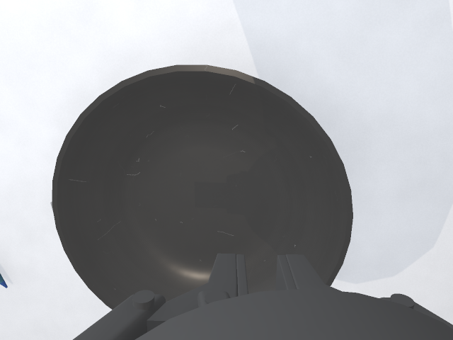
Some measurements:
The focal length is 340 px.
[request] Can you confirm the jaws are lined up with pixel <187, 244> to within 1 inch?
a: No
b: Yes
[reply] a
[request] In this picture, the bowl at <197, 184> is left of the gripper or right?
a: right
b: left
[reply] b
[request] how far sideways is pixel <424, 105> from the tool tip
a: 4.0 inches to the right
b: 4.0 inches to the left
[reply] a
